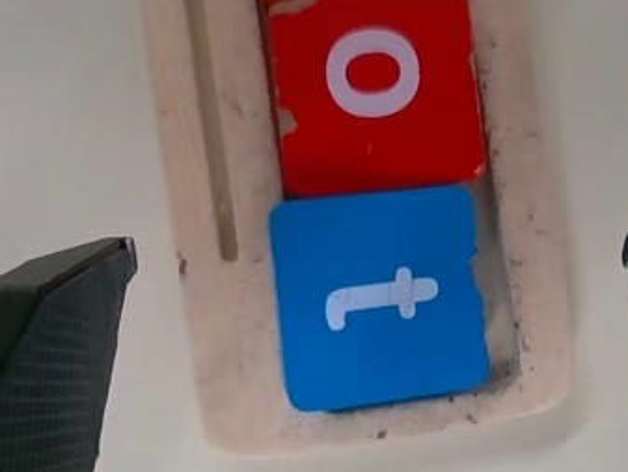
1. Using depth, how far is the point at x=386, y=398 from the point at x=407, y=334? [cm]
1.0 centimetres
2. I want to know how far the point at x=532, y=398 is from the camera. [cm]
12.7 centimetres
3. Work out how far the point at x=217, y=415 is from the point at x=341, y=357. [cm]
2.4 centimetres
4. What's the length of the vector from the point at x=185, y=215 to the point at x=532, y=398? [cm]
6.7 centimetres
5. Say the depth of the point at x=341, y=357. [cm]
11.2 centimetres
